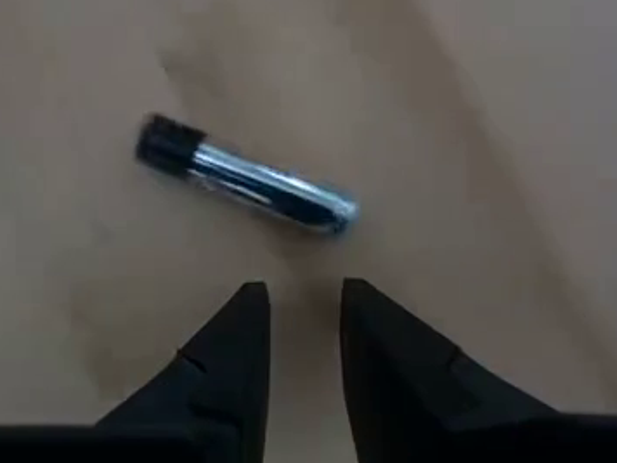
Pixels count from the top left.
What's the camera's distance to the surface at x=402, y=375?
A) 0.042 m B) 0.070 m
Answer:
B
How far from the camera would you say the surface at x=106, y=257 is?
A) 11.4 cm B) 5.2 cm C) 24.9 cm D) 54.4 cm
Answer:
A
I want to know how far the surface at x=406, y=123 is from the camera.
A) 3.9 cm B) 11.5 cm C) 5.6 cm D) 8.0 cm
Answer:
B
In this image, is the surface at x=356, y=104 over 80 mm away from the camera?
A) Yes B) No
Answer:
A
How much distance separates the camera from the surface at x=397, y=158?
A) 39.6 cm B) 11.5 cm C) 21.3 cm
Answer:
B
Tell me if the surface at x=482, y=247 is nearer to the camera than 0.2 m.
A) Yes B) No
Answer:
A
